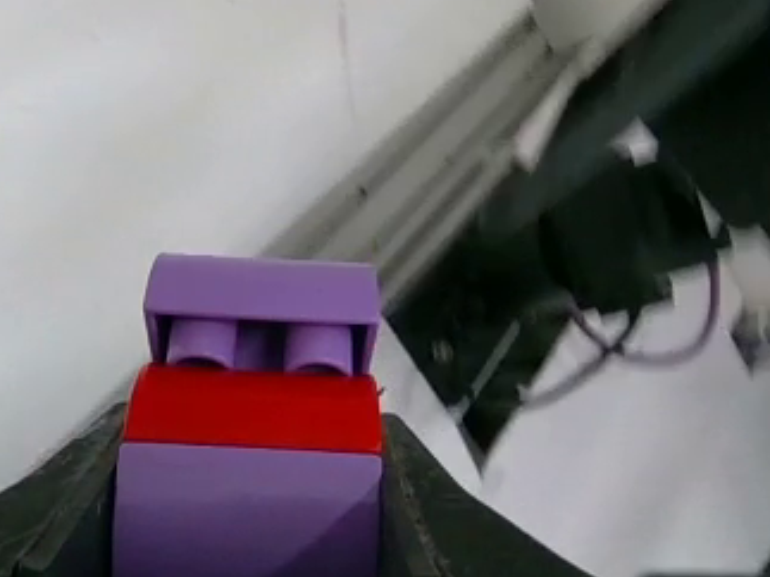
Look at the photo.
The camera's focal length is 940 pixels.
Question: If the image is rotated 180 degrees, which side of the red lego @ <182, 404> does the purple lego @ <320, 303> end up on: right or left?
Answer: left

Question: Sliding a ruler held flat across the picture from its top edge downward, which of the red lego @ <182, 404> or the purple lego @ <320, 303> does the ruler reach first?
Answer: the purple lego

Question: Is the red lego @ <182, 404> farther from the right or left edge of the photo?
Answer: right

